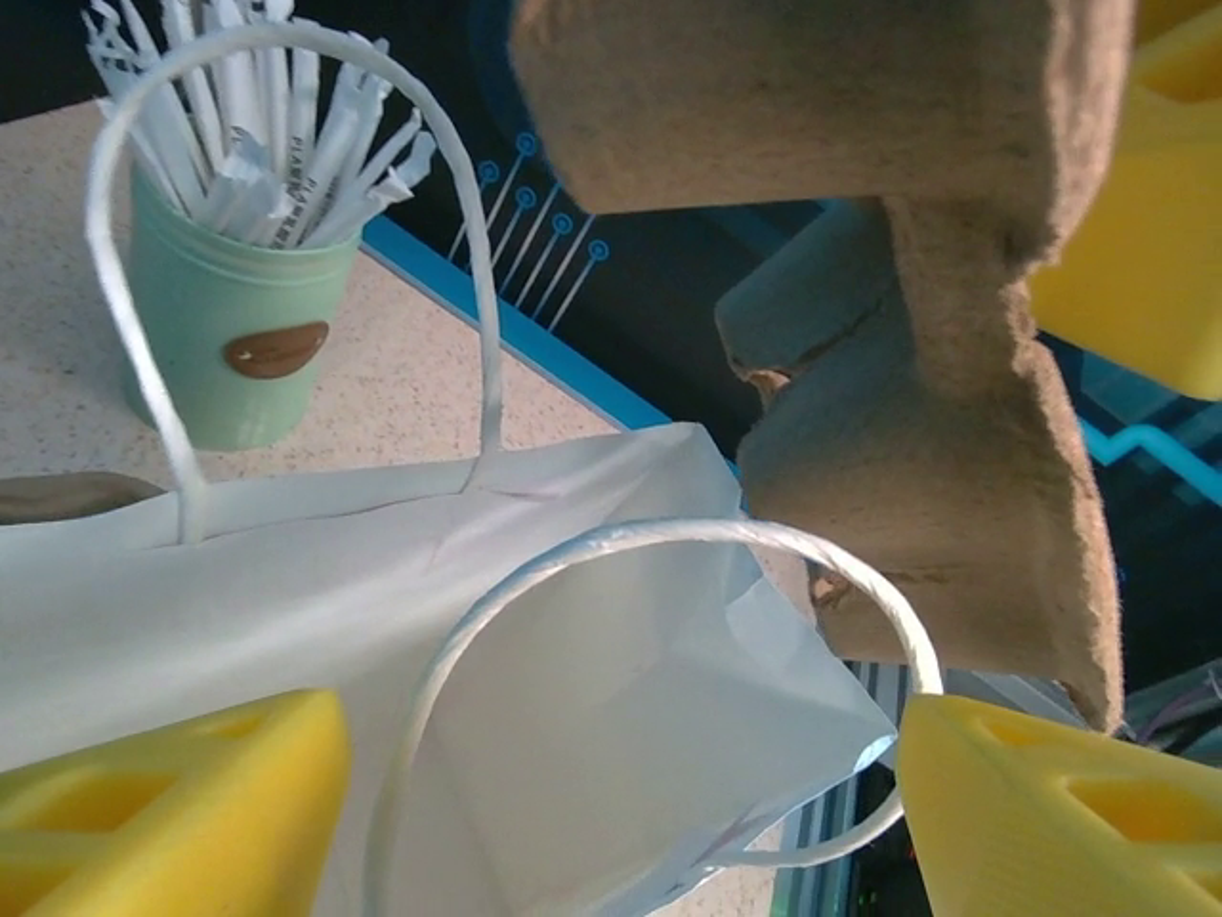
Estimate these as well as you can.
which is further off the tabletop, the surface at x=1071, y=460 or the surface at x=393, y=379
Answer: surface at x=1071, y=460
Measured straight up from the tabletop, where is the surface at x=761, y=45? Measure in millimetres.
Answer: 386
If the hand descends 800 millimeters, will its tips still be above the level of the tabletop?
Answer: No
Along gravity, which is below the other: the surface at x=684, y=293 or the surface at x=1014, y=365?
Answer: surface at x=684, y=293
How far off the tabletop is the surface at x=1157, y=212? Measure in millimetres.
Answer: 391
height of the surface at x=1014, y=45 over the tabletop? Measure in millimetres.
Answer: 396
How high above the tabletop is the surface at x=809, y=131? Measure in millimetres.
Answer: 382
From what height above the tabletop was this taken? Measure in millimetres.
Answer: 399
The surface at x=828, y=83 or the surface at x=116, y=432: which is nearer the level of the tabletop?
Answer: surface at x=116, y=432
